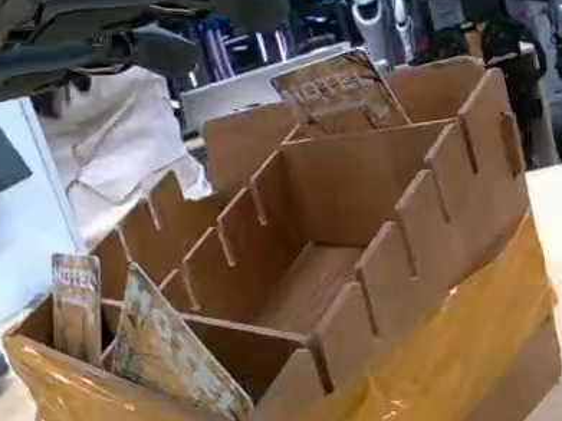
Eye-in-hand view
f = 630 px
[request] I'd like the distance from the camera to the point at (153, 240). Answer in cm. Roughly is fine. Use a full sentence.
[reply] In camera coordinates, the point at (153, 240) has a depth of 33 centimetres.
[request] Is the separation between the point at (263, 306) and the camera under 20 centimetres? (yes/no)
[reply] no
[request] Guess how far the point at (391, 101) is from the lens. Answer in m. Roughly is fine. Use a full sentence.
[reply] Measured from the camera, the point at (391, 101) is 0.23 metres away.
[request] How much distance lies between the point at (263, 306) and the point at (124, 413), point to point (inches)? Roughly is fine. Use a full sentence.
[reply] In the real scene, the point at (263, 306) and the point at (124, 413) are separated by 3 inches, point to point.
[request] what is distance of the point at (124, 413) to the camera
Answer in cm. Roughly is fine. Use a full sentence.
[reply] Along the camera's viewing axis, the point at (124, 413) is 21 centimetres out.
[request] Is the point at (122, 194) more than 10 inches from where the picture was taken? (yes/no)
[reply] yes
